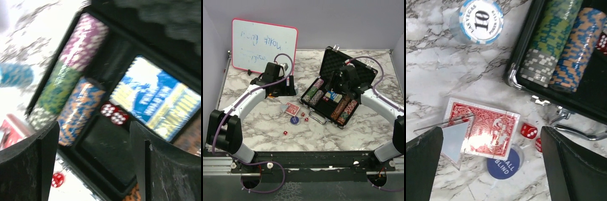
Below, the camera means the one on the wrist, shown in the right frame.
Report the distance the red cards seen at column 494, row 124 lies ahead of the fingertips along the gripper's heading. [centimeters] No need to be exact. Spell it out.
Six centimetres
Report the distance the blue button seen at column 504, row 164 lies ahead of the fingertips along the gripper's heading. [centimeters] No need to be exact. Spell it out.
Four centimetres
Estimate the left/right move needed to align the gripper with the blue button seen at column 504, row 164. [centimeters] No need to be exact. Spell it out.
Right by one centimetre
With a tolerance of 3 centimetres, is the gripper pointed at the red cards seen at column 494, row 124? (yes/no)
No
